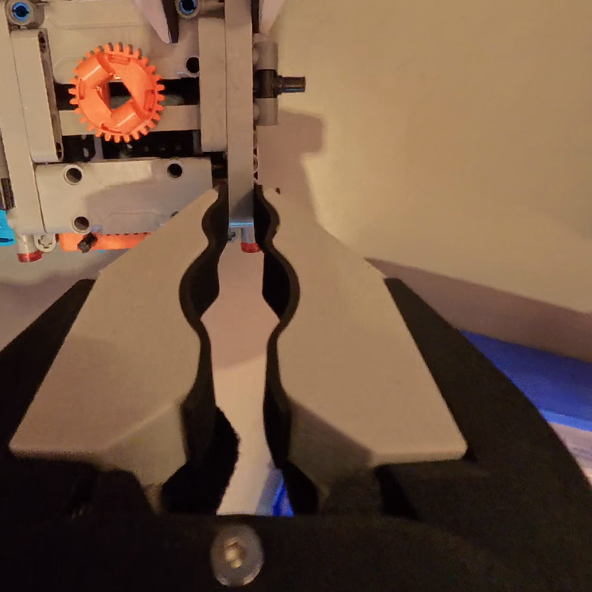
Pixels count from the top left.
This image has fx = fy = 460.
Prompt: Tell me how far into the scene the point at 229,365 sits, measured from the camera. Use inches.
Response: 11.5 inches

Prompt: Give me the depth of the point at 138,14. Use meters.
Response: 0.128 meters

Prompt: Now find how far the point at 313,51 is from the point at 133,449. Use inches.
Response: 8.6 inches

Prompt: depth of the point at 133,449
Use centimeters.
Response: 6.6 centimeters

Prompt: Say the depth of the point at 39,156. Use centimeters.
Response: 13.4 centimeters

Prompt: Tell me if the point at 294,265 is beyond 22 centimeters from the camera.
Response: no

